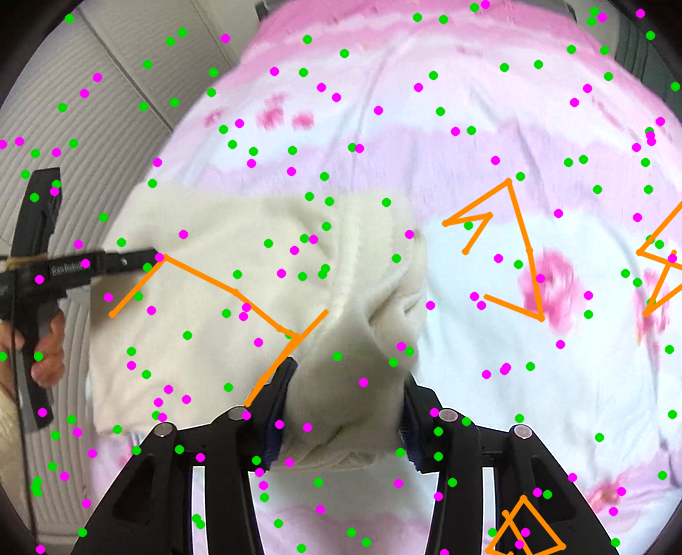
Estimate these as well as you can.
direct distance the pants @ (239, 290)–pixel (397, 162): 0.198 meters
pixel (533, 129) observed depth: 0.205 meters
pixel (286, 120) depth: 0.299 meters
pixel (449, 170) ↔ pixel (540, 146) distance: 0.125 meters
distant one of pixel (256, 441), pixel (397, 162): Pixel (397, 162)
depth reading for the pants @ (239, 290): 0.181 meters
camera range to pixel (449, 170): 0.229 meters
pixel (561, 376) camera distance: 0.140 meters
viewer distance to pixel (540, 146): 0.200 meters
